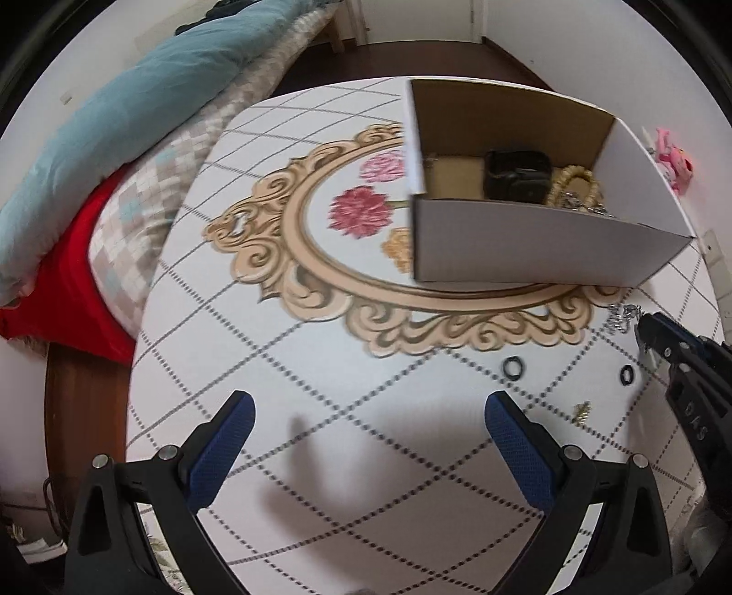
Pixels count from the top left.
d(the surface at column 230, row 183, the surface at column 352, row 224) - 0.144 m
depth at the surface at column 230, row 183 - 0.226 m
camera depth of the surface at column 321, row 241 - 0.183 m
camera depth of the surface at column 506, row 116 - 0.149 m
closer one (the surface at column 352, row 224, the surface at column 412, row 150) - the surface at column 412, row 150
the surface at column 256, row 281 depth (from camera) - 0.179 m
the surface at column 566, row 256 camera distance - 0.119 m
